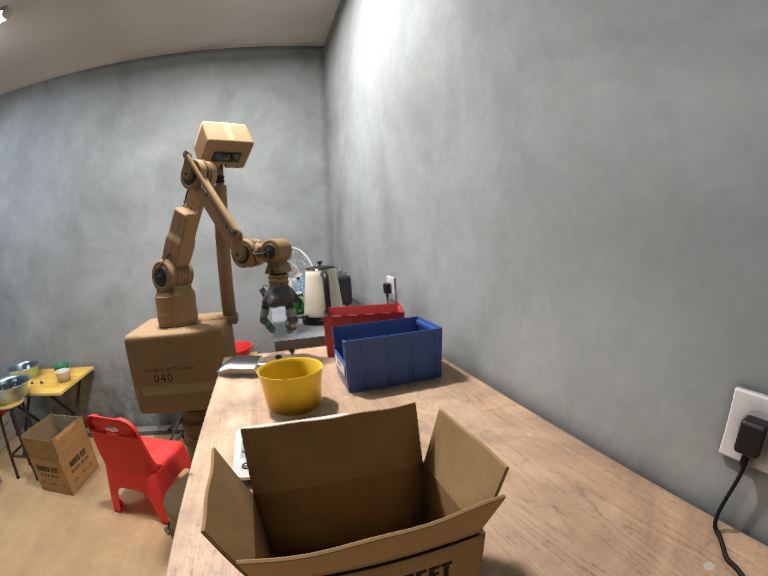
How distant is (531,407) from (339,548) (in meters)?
0.575

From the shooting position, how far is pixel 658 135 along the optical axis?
354mm

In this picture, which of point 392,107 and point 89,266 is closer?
point 392,107

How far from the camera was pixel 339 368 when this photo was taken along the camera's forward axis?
0.884 meters

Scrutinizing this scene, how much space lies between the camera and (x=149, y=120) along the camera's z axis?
6.843 feet

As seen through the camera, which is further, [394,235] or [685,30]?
[394,235]

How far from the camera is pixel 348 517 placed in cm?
35.8

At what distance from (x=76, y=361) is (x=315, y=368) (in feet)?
8.132

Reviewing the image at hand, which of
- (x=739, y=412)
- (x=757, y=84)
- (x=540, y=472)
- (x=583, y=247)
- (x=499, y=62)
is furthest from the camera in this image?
(x=499, y=62)

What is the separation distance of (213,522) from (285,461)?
0.125 m

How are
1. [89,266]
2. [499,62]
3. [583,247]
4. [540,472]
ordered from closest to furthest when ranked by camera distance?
[540,472], [583,247], [499,62], [89,266]

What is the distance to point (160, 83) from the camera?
6.783 feet

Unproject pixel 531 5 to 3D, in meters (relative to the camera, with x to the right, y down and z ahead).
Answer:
(0.261, -0.501, 0.504)

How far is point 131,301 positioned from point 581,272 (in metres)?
2.634

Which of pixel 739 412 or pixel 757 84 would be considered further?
pixel 739 412

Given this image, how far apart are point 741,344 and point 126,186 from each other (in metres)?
2.909

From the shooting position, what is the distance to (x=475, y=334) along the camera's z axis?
85.8 cm

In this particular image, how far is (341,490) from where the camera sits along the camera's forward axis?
0.351m

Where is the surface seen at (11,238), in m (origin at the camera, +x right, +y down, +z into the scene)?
(-2.759, -0.367, 1.813)

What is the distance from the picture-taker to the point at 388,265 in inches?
56.33

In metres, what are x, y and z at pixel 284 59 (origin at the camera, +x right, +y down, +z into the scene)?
(-0.717, -1.646, 2.318)

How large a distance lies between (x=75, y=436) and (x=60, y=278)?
1.157 metres

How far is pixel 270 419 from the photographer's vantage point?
698 millimetres
